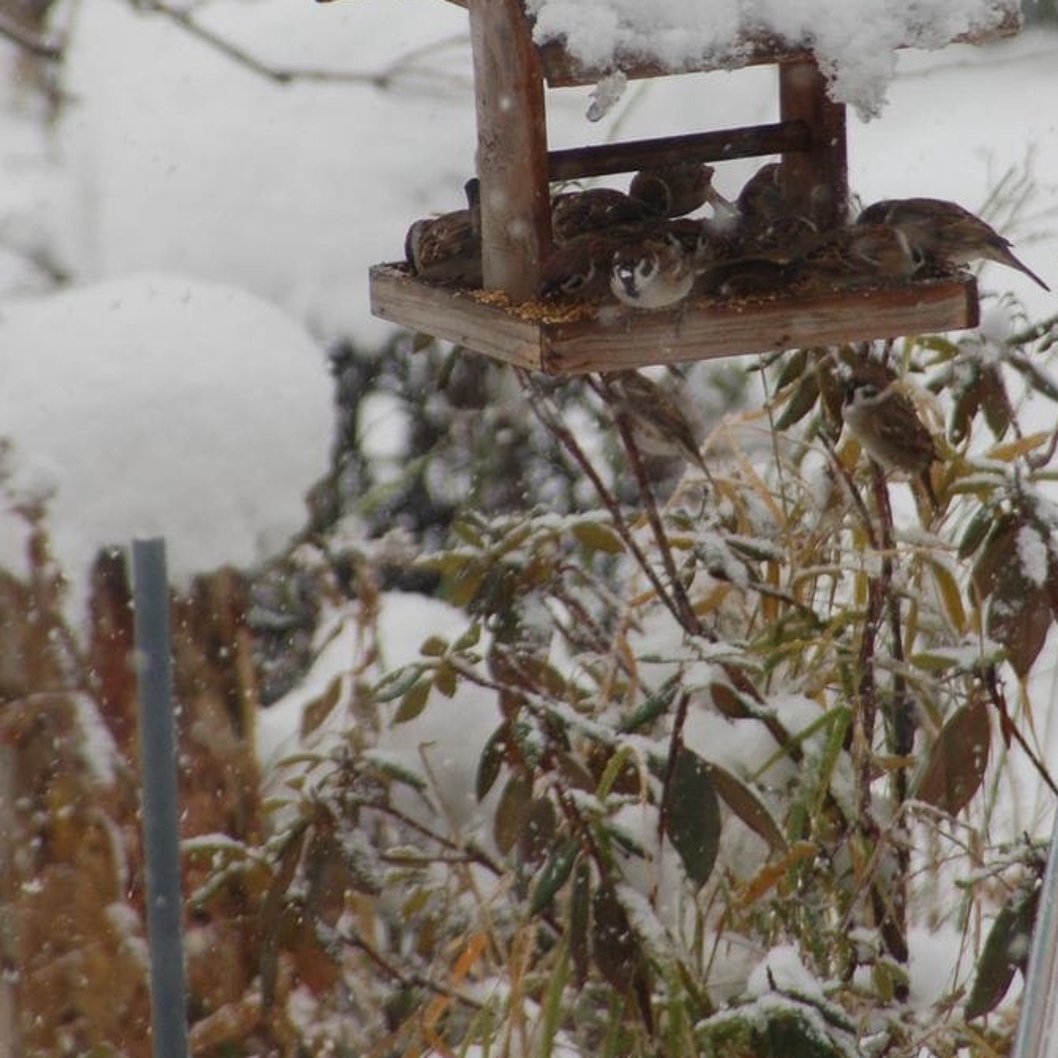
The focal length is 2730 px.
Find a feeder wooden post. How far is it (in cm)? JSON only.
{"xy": [504, 117], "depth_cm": 178.2}
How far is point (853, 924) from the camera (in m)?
2.09
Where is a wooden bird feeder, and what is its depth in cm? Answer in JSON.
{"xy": [513, 138], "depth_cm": 177.4}
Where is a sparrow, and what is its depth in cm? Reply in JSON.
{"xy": [945, 232], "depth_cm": 178.8}
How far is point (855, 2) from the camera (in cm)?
163.0
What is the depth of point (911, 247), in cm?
177.4
